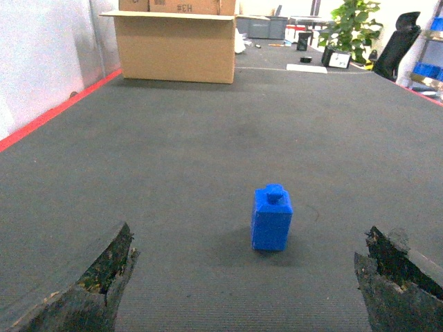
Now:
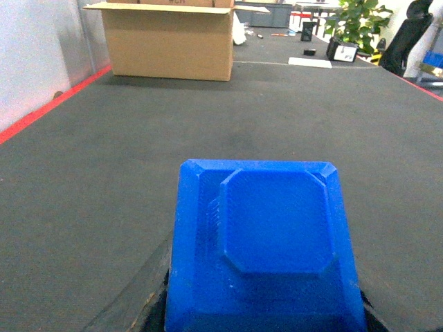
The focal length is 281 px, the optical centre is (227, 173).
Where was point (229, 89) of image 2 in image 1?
[233, 90]
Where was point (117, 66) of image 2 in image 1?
[127, 69]
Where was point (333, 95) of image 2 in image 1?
[329, 95]
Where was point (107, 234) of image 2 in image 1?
[136, 202]
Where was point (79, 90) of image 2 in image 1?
[92, 91]
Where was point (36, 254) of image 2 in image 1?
[76, 217]
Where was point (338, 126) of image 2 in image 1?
[336, 120]
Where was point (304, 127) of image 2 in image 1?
[305, 121]
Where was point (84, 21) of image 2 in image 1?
[96, 29]
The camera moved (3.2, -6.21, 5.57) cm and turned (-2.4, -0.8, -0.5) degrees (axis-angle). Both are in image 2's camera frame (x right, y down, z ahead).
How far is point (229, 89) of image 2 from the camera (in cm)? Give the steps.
In image 1: (233, 90)
Lens distortion: small
Without the rotation = (233, 90) rotated by (2.4, 0.8, 0.5) degrees = (238, 77)
Disparity in y = 77 - 89 = -12 px
Pixels from centre = 77 - 173 = -96 px
Depth = (focal length * move down - pixels from centre * move ahead) / disparity = (281 * (-6.21) - (-96) * 5.57) / (-12) = (-1745.01 - (-534.72)) / (-12) = -1210.29 / (-12) = 100.9 cm
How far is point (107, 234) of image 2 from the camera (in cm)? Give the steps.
In image 1: (136, 202)
Lens distortion: small
Without the rotation = (136, 202) rotated by (2.4, 0.8, 0.5) degrees = (140, 189)
Disparity in y = 189 - 234 = -45 px
Pixels from centre = 189 - 173 = 16 px
Depth = (focal length * move down - pixels from centre * move ahead) / disparity = (281 * (-6.21) - 16 * 5.57) / (-45) = (-1745.01 - 89.12) / (-45) = -1834.13 / (-45) = 40.8 cm
